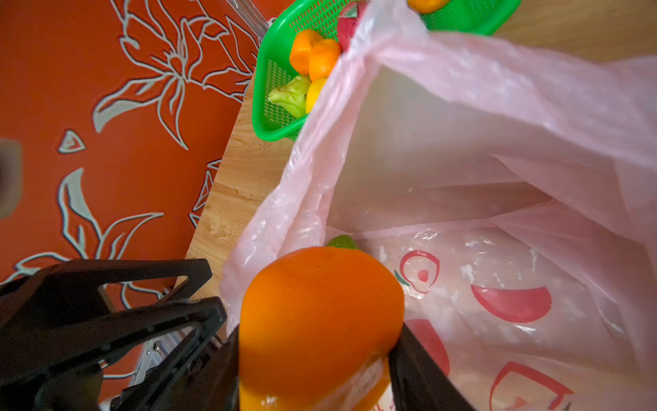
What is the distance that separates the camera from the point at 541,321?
0.687 ft

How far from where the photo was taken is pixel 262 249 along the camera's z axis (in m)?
0.152

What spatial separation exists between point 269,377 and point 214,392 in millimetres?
16

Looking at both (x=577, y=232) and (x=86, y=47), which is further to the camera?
(x=86, y=47)

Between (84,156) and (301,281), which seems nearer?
(301,281)

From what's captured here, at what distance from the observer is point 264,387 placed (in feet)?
0.221

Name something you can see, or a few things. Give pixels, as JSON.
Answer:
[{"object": "green fruit", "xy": [341, 242]}]

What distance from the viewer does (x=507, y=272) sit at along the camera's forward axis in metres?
0.232

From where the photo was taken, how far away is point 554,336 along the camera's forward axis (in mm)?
202

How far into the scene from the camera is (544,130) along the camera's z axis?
8.0cm

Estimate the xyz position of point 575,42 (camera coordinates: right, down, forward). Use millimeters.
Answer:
(285, -163, 257)

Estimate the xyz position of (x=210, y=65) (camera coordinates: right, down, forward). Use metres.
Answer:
(-0.288, -0.326, 0.602)

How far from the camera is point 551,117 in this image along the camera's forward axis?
0.079 meters

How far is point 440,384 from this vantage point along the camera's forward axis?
66mm

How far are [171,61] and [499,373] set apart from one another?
2.475ft

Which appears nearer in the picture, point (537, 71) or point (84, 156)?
point (537, 71)

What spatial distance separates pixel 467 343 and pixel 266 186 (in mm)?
394

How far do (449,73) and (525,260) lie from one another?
0.232m
